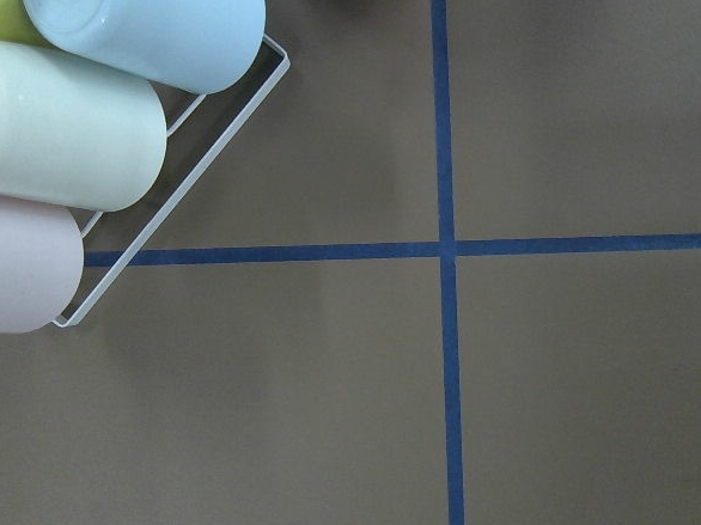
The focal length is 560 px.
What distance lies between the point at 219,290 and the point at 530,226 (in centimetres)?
20.4

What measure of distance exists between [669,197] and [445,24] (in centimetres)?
18.2

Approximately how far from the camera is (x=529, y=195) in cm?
35.6

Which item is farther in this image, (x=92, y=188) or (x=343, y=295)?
(x=343, y=295)

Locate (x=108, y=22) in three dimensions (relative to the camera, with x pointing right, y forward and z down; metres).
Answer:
(-0.093, 0.215, -0.093)

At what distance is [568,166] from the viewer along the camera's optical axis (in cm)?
35.6

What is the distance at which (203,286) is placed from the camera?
361mm

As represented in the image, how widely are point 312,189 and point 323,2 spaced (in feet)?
0.40

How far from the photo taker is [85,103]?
23.5cm

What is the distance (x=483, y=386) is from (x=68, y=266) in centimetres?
24.8

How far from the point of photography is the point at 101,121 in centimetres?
24.1

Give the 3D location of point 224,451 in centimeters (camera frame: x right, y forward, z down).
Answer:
(-8.1, 35.8, 12.1)

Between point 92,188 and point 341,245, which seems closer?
point 92,188

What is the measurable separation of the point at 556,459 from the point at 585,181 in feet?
0.59

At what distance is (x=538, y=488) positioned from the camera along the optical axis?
1.152 feet

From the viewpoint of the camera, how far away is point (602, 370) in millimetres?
352

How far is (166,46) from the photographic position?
9.43 inches

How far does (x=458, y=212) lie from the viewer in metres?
0.36

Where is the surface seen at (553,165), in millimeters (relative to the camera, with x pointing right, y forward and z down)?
(130, 356, -62)

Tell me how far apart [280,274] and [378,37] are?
0.17 m
